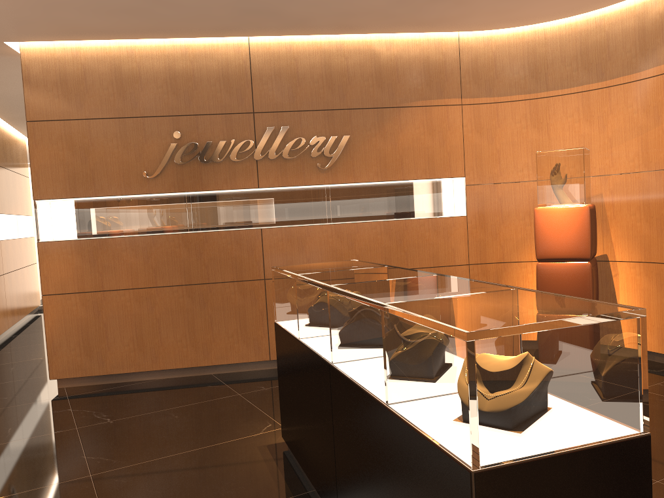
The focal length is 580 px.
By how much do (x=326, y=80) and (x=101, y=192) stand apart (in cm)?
246

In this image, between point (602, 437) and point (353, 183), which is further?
point (353, 183)

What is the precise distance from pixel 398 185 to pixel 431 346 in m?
4.38

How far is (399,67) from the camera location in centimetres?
591

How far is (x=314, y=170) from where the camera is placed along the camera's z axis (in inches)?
231

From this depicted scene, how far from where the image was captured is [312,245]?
5.90 metres

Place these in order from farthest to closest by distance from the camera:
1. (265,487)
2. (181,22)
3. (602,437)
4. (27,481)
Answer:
(181,22), (27,481), (265,487), (602,437)

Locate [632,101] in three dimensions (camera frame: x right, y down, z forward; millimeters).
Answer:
(2767, -1363, 5351)

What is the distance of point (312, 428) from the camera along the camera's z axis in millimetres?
3139

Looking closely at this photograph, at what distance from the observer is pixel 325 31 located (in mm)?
5588

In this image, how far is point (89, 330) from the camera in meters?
5.67

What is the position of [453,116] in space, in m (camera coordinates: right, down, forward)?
(1.25, -1.38, 6.01)

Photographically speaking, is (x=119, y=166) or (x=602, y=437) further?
(x=119, y=166)

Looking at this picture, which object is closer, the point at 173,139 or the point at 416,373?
the point at 416,373

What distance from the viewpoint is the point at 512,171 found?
6030 mm

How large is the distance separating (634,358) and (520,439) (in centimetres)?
43

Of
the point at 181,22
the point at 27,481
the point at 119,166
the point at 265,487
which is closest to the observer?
the point at 265,487

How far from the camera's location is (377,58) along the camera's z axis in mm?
5877

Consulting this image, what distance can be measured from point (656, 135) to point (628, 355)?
13.9 ft

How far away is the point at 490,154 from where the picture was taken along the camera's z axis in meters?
6.05

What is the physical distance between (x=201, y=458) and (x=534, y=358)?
2.85 m

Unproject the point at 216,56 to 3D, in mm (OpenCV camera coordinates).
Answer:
(-1135, -1885, 5683)

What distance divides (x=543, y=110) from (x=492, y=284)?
4.11 m
